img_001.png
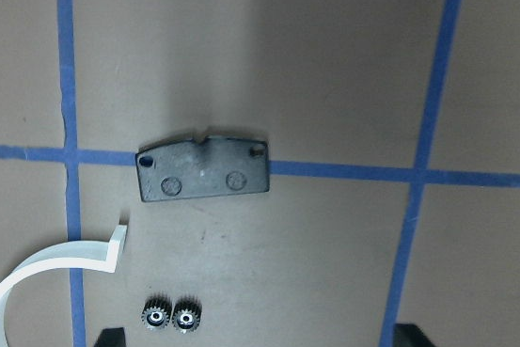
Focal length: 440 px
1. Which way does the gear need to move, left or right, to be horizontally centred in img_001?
right
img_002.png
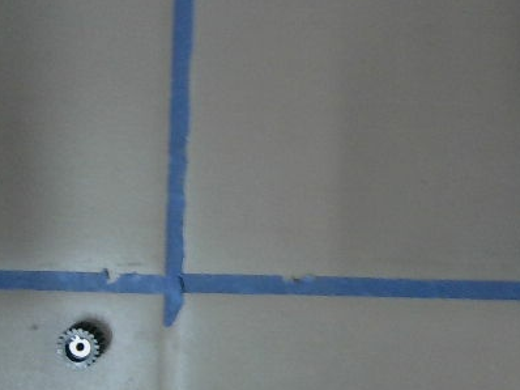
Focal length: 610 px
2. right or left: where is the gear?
left
